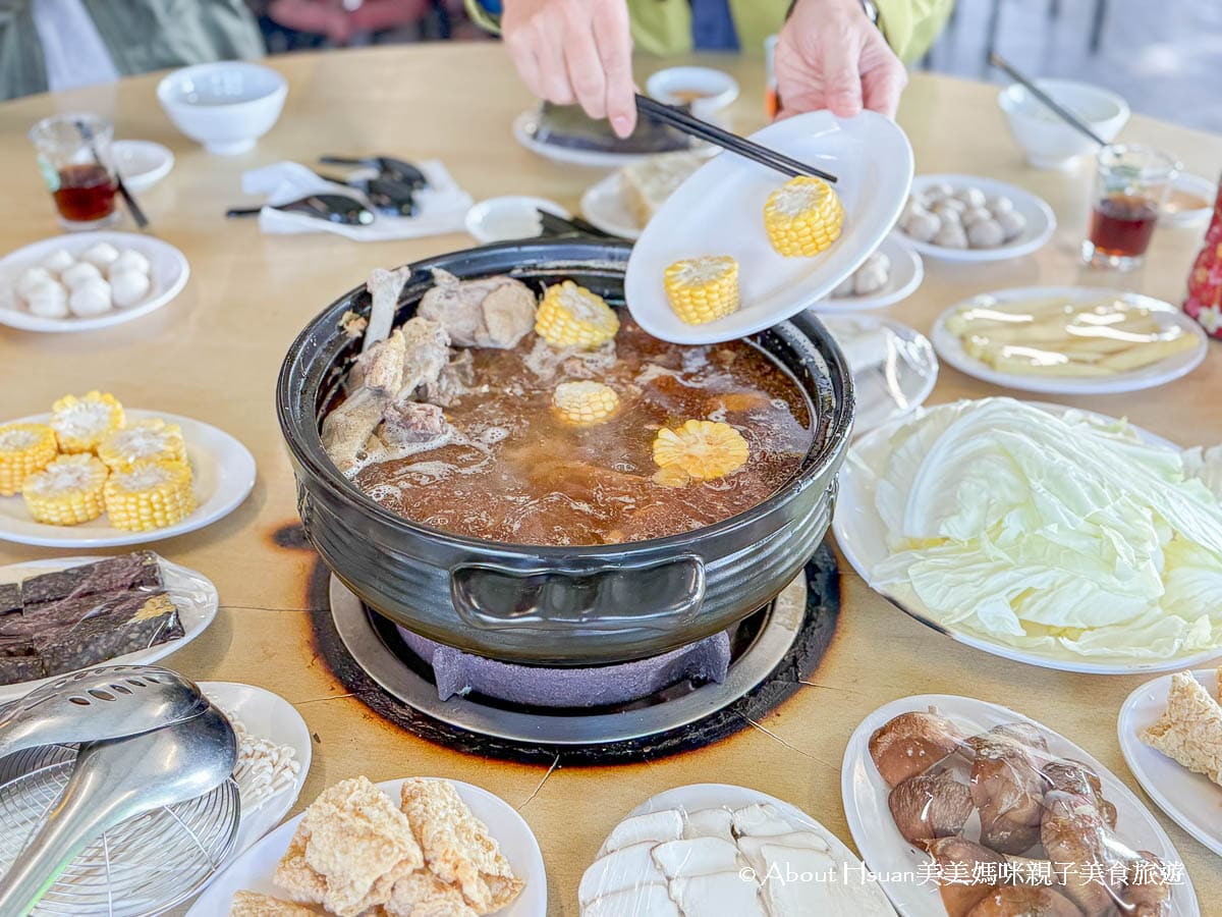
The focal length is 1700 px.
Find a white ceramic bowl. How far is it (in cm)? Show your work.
Pixel: (224, 103)
Endpoints: (158, 99), (283, 104)
Size in pixels = sqrt((283 - 158)**2 + (104 - 99)**2) = 125 px
Physical size ~ 12.0 cm
Distance from the camera = focal length * physical size / size in pixels = 1700 * 12.0 / 125 = 163.2 cm
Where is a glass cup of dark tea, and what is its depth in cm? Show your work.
Pixel: (1126, 203)
Endpoints: (1106, 267), (1144, 146)
Size in pixels = sqrt((1144 - 1106)**2 + (267 - 146)**2) = 127 px
Physical size ~ 10.5 cm
Distance from the camera = focal length * physical size / size in pixels = 1700 * 10.5 / 127 = 140.6 cm
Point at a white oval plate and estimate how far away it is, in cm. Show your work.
Pixel: (745, 238)
Endpoints: (630, 310), (906, 141)
Size in pixels = sqrt((906 - 630)**2 + (310 - 141)**2) = 324 px
Physical size ~ 22.1 cm
Distance from the camera = focal length * physical size / size in pixels = 1700 * 22.1 / 324 = 116.0 cm
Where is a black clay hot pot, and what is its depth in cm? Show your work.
Pixel: (560, 579)
Endpoints: (300, 485), (824, 530)
Size in pixels = sqrt((824 - 300)**2 + (530 - 485)**2) = 526 px
Physical size ~ 29.3 cm
Distance from the camera = focal length * physical size / size in pixels = 1700 * 29.3 / 526 = 94.7 cm
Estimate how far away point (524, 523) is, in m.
1.003
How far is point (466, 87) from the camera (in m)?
1.785
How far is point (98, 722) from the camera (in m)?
0.928
